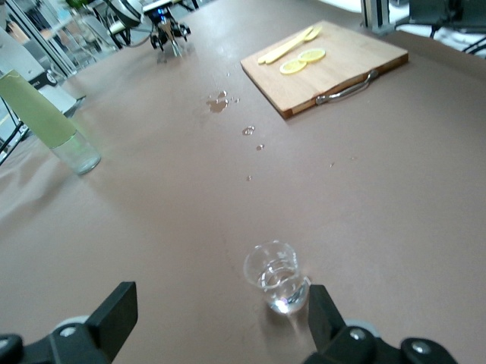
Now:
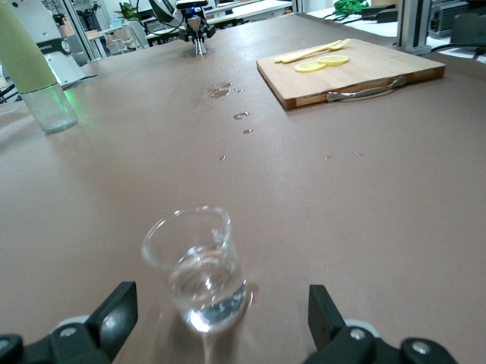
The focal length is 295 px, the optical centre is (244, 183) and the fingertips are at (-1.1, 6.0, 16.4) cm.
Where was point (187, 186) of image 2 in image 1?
[232, 210]
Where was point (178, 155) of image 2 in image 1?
[211, 180]
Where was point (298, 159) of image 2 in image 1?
[308, 170]
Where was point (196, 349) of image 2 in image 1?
[286, 323]
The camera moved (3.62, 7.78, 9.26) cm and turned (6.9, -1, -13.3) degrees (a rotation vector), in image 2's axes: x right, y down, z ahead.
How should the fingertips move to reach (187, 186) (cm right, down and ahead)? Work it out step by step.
Same point in image 1: (232, 210)
Lens distortion: small
Without the rotation = (232, 210) rotated by (-6.9, 1, 13.3) degrees = (227, 243)
Parallax in y = 243 - 186 = 57 px
Pixels from centre = 243 - 183 = 60 px
Depth = (focal length * move down - pixels from centre * move ahead) / parallax = (295 * 7.78 - 60 * 9.26) / 57 = (2295.1 - 555.6) / 57 = 1739.5 / 57 = 30.5 cm
Right of the camera = (x - centre x) * depth / focal length = (187 - 244) * 30.5 / 295 = -5.9 cm
Down from the camera = (y - centre y) * depth / focal length = (186 - 183) * 30.5 / 295 = 0.3 cm
Offset = (right, down, depth) - fingertips = (-5.9, 0.3, 30.5) - (-1.1, 6.0, 16.4) = (-4.8, -5.7, 14.1) cm
Would the fingertips close on that exact spot? no
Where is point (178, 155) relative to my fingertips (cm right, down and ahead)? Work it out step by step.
Same point in image 1: (211, 180)
Lens distortion: small
Without the rotation = (211, 180) rotated by (-6.9, 1, 13.3) degrees = (213, 208)
Parallax in y = 208 - 155 = 53 px
Pixels from centre = 208 - 183 = 25 px
Depth = (focal length * move down - pixels from centre * move ahead) / parallax = (295 * 7.78 - 25 * 9.26) / 53 = (2295.1 - 231.5) / 53 = 2063.6 / 53 = 38.9 cm
Right of the camera = (x - centre x) * depth / focal length = (178 - 244) * 38.9 / 295 = -8.7 cm
Down from the camera = (y - centre y) * depth / focal length = (155 - 183) * 38.9 / 295 = -3.7 cm
Offset = (right, down, depth) - fingertips = (-8.7, -3.7, 38.9) - (-1.1, 6.0, 16.4) = (-7.6, -9.7, 22.5) cm
Would the fingertips close on that exact spot? no
